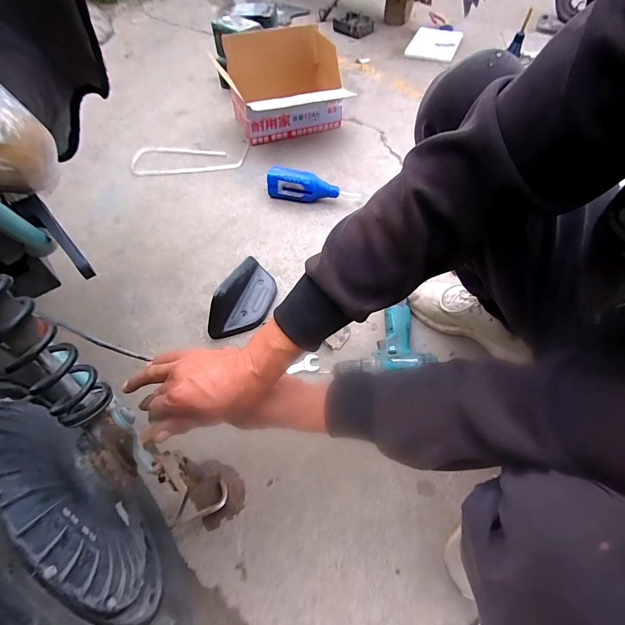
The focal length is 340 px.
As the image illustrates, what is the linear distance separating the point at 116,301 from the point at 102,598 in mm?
587

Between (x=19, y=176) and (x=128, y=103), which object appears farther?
(x=128, y=103)

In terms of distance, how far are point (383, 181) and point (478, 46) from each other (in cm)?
104.6

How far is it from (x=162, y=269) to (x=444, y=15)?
1.824 metres

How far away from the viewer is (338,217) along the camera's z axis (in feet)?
2.913

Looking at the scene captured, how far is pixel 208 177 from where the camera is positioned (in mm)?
989

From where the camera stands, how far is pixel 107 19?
1.628 metres

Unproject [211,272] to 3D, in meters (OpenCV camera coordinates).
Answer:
(-0.230, -0.091, 0.770)

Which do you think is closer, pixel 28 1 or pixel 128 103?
pixel 28 1

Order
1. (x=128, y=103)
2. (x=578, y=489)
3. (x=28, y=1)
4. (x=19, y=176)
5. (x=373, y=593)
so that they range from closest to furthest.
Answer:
(x=578, y=489) < (x=19, y=176) < (x=373, y=593) < (x=28, y=1) < (x=128, y=103)

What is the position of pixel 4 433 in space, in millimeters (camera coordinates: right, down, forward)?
(-250, 99, 274)

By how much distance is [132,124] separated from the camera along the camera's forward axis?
1.118 metres

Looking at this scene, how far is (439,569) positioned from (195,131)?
124.1 centimetres

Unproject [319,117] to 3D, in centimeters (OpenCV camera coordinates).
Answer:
(2.3, -61.1, 105.8)

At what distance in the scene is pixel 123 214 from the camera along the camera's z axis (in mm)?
880

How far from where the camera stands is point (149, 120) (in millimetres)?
1144

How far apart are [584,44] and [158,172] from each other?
3.351 ft

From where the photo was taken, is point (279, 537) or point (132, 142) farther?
point (132, 142)

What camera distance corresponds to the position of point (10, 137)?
1.170 feet

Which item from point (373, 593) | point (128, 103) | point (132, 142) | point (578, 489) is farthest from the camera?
point (128, 103)

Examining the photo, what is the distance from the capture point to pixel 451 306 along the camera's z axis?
63.4 centimetres

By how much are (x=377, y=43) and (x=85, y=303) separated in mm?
1531

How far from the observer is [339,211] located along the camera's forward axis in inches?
35.16
